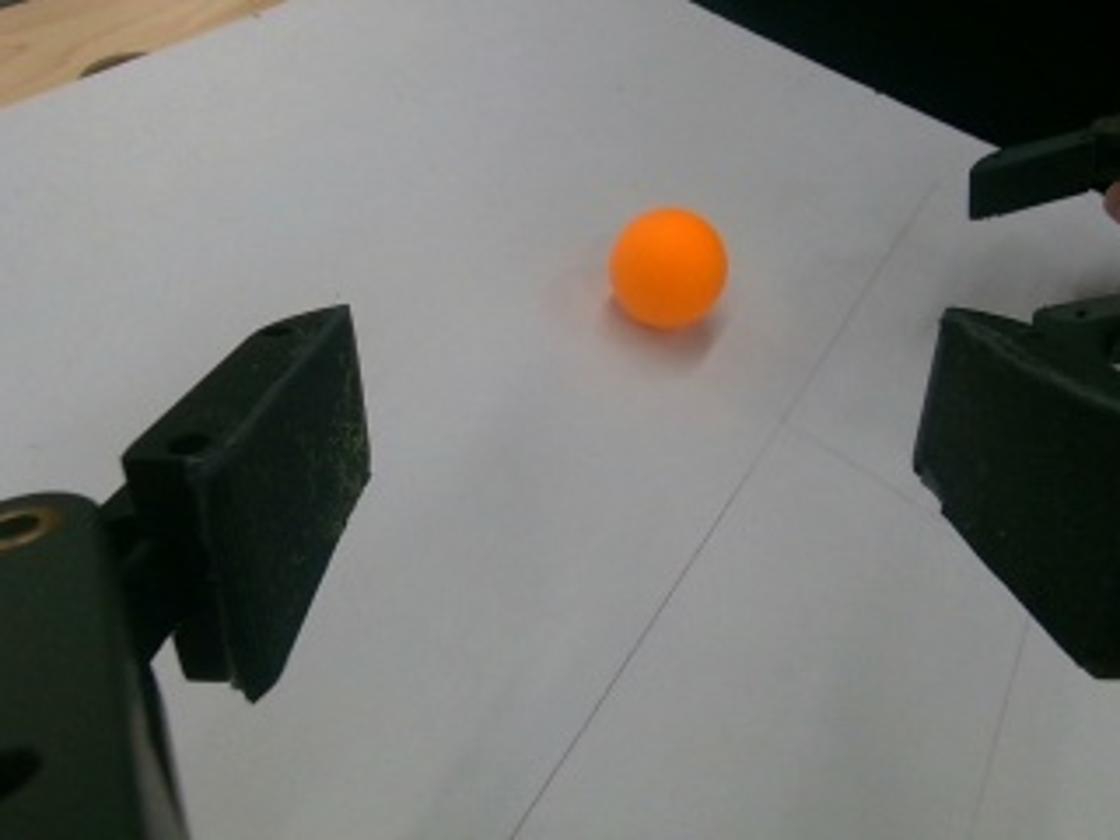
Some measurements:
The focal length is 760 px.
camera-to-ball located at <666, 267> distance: 0.243m
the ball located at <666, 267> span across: 0.038m
